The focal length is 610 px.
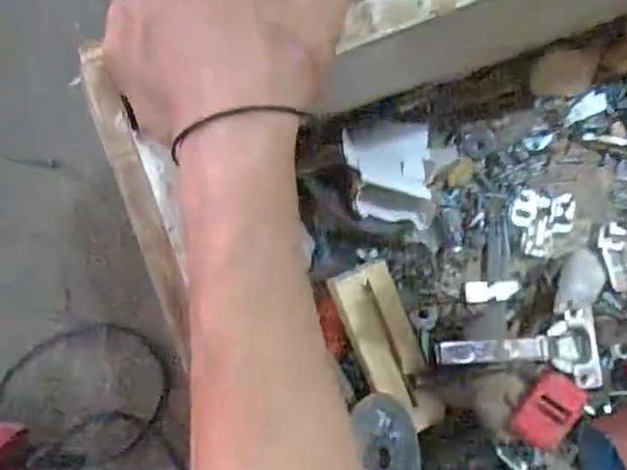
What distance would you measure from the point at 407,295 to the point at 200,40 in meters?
0.305

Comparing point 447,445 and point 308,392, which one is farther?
point 447,445

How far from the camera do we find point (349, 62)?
1.408 ft

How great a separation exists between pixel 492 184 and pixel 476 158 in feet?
0.080

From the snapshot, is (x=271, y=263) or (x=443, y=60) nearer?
(x=271, y=263)

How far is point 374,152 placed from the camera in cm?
43.1

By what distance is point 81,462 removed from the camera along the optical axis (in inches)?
21.41

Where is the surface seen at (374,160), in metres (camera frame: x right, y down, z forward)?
(0.043, -0.052, 0.425)

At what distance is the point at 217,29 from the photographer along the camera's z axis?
0.743 feet

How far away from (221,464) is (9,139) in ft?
1.523

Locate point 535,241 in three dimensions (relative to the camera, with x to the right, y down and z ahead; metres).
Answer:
(0.174, 0.005, 0.481)

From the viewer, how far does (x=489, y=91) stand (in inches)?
18.50

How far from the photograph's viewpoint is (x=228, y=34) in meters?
0.225

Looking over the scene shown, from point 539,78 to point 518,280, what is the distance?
157mm

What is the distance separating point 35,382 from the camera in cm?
51.2

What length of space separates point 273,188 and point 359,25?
8.7 centimetres

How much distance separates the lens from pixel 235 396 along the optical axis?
22.8cm

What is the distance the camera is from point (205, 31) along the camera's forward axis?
228 mm

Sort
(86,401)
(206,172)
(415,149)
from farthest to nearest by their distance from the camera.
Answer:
1. (86,401)
2. (415,149)
3. (206,172)

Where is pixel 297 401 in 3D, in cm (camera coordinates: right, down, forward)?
(-0.6, 6.5, 24.1)

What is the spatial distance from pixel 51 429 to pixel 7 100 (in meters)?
0.306

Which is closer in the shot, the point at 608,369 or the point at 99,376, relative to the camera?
the point at 608,369

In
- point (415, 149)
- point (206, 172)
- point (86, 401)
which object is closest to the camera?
point (206, 172)
